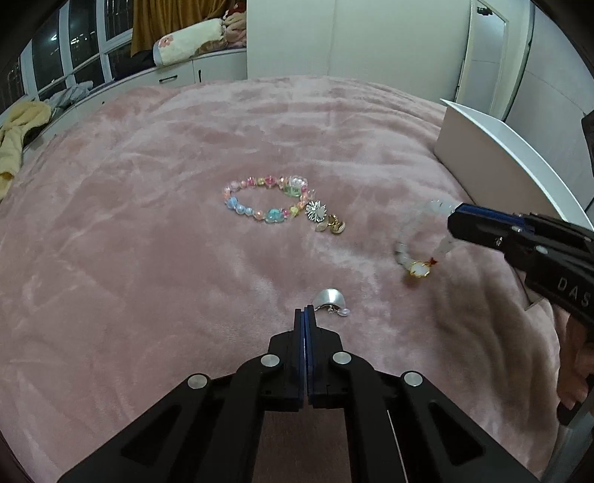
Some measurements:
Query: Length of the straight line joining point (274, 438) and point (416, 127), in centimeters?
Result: 46 cm
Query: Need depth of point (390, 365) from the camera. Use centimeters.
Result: 13 cm
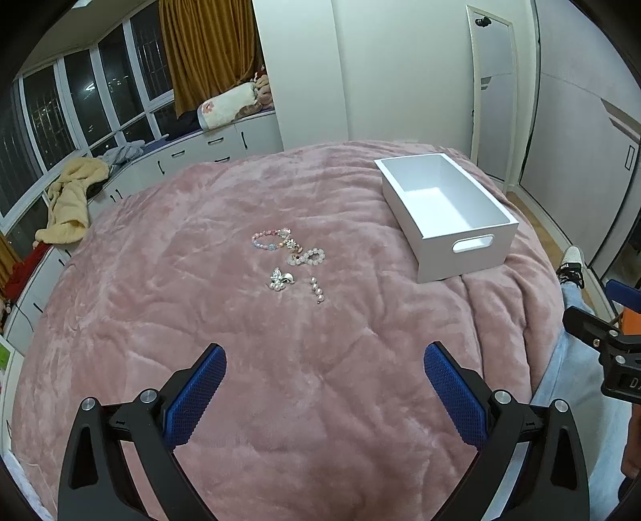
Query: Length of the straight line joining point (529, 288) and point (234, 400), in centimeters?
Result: 49 cm
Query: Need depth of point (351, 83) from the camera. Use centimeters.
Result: 105 cm
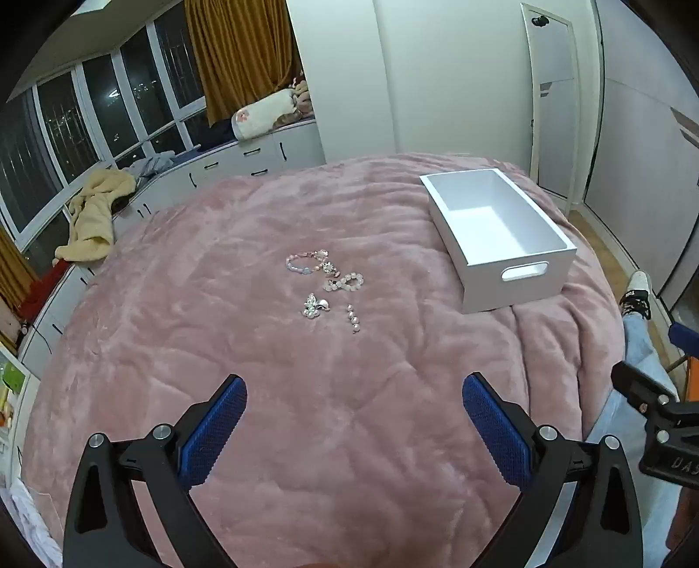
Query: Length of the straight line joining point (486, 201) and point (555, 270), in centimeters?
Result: 28 cm
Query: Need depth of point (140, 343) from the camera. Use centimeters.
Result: 42 cm
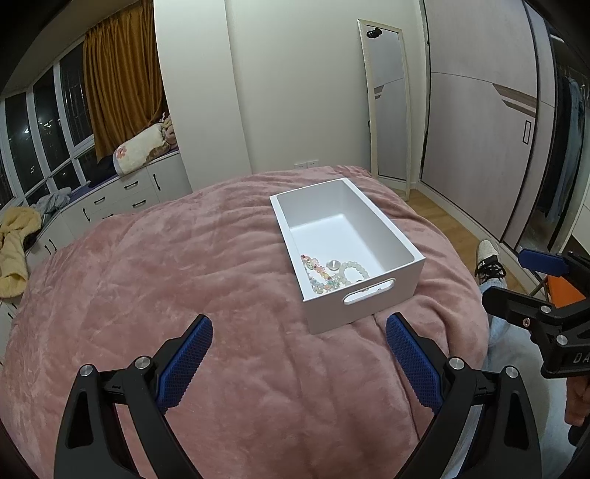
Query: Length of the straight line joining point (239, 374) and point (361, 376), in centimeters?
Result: 18 cm
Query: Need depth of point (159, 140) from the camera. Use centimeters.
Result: 120 cm
